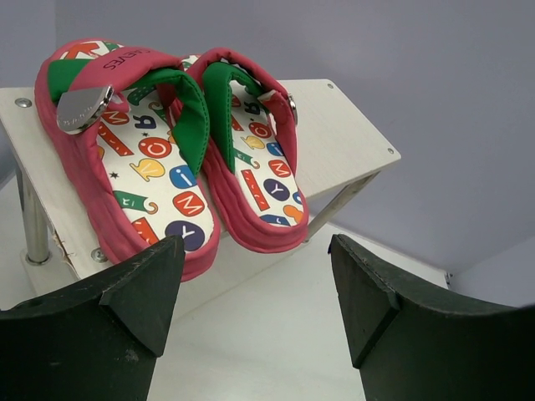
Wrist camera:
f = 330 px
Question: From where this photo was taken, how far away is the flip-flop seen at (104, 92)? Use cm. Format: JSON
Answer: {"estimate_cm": 20.4}

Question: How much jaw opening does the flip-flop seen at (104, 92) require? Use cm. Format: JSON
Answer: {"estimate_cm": 10.9}

